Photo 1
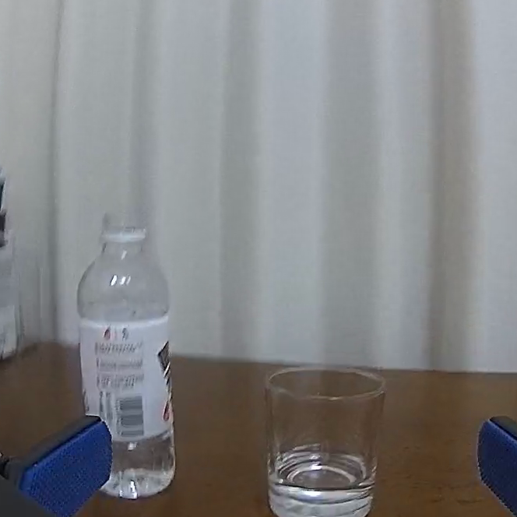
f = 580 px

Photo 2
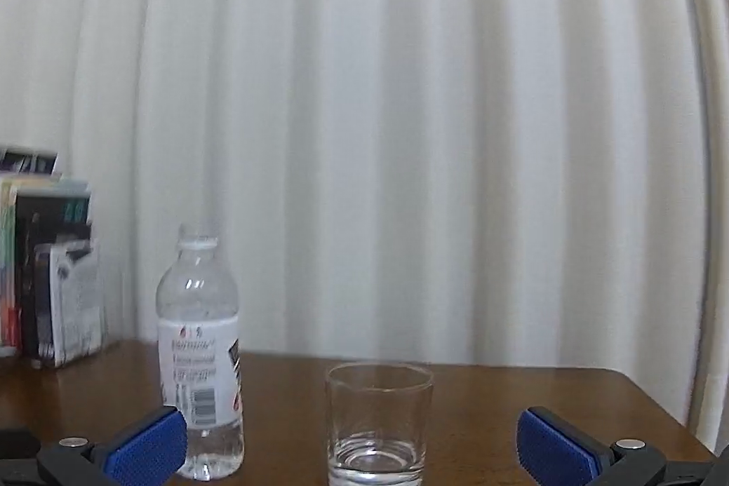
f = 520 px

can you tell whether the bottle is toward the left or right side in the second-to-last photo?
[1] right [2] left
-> 2
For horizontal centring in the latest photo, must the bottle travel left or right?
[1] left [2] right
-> 2
